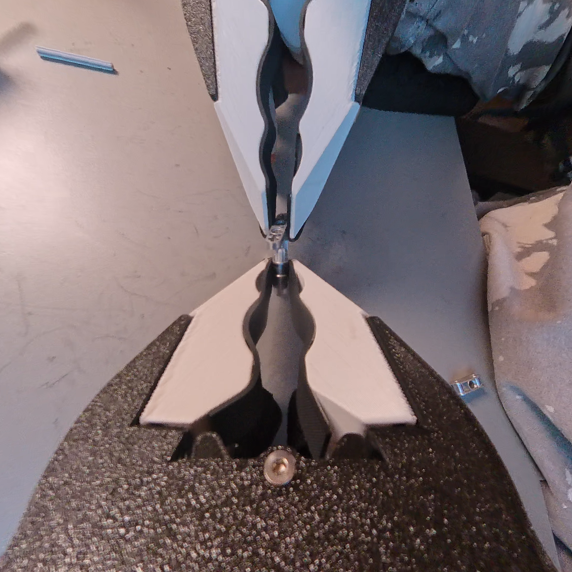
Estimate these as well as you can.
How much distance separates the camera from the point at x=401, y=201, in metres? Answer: I'd estimate 0.224 metres.
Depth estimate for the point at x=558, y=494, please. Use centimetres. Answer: Roughly 16.2 centimetres.
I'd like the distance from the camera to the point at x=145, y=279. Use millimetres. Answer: Close to 147 millimetres.
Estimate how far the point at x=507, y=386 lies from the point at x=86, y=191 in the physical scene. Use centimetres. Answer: Somewhere around 27.8 centimetres.
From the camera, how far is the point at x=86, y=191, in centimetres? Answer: 15.2 centimetres.
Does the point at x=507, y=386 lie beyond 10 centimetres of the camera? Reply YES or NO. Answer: YES
